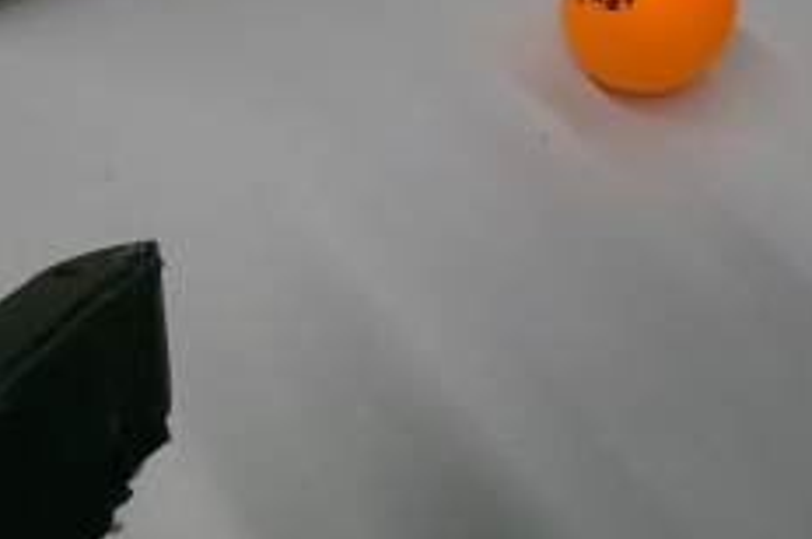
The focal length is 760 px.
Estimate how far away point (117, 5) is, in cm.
21.5
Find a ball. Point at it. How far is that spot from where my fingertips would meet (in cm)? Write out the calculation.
Where the fingertips would meet: at (514, 254), depth ≈ 11.2 cm
Ball: at (649, 1), depth ≈ 16.1 cm
Ahead = object depth - fingertip depth = 16.1 - 11.2 = 4.9 cm
Right of the fingertips ≈ 3.3 cm
Down from the fingertips ≈ -5.1 cm
Distance = √(ahead² + right² + down²) = √(4.9² + 3.3² + (-5.1)²) = 7.8 cm
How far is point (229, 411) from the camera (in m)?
0.152
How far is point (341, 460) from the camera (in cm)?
14.6
